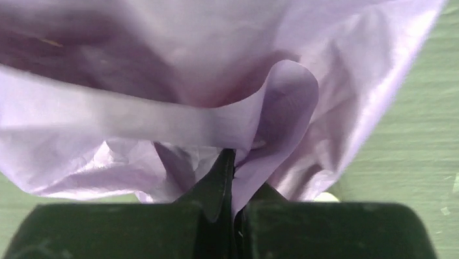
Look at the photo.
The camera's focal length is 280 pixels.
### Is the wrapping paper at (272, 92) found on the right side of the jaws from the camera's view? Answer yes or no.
Yes.

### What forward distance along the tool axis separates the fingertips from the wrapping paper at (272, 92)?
0.9in ahead.

